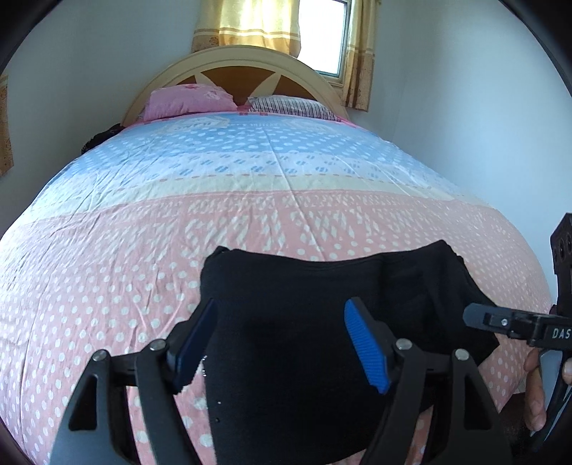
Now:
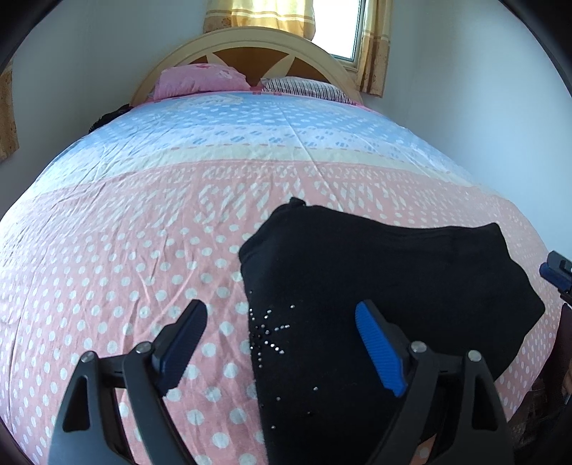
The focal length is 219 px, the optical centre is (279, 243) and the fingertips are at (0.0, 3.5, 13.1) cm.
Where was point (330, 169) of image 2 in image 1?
[307, 198]
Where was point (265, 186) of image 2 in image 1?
[244, 220]
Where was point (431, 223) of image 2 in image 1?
[403, 245]
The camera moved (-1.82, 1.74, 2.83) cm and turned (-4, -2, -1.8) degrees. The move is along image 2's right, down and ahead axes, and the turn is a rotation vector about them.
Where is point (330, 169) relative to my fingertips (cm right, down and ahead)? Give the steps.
In image 1: (307, 198)
Lens distortion: too large to triangulate
Depth ≈ 33.3 cm
Right of the camera ≈ 8.4 cm
Down from the camera ≈ -12.0 cm
From the fingertips = (right, down, depth) - fingertips = (8.4, -12.0, 33.3) - (0.0, 3.5, 13.1) = (8.4, -15.5, 20.2) cm
Between the fingers? no
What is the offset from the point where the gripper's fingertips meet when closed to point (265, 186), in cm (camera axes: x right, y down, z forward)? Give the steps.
In image 1: (244, 220)
Lens distortion: small
With the camera's turn undone = (244, 220) rotated by (4, 2, 1.8) degrees = (252, 204)
Parallax in y = 204 - 186 = 18 px
Pixels from centre = 204 - 243 = -39 px
Depth = (focal length · move down - pixels from centre · move ahead) / parallax = (219 · 1.74 - (-39) · 2.83) / 18 = (381.06 - (-110.37)) / 18 = 491.43 / 18 = 27.3 cm
Right of the camera ≈ -1.8 cm
Down from the camera ≈ -7.3 cm
From the fingertips = (right, down, depth) - fingertips = (-1.8, -7.3, 27.3) - (0.0, 3.5, 13.1) = (-1.8, -10.8, 14.2) cm
Between the fingers? no
